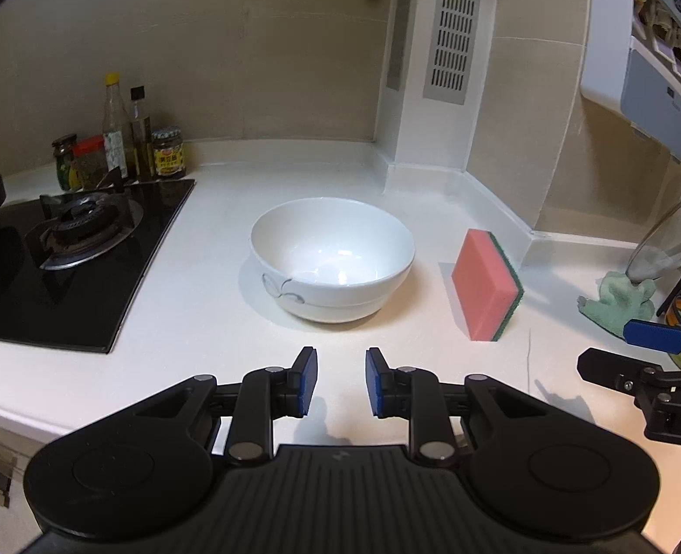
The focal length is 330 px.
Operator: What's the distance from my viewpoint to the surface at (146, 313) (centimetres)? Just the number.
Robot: 26.6
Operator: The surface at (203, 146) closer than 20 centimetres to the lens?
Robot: no
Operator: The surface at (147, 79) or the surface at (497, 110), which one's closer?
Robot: surface at (497, 110)
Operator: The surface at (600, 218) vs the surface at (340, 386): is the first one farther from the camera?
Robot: yes
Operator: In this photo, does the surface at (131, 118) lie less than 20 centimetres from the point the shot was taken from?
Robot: no
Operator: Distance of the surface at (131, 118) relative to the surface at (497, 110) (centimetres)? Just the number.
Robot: 58.3
